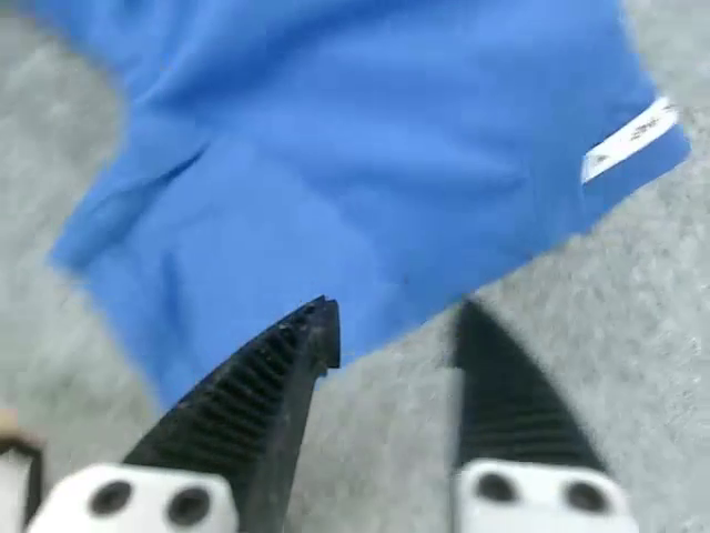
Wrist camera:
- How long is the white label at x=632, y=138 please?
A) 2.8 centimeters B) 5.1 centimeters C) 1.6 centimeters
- B) 5.1 centimeters
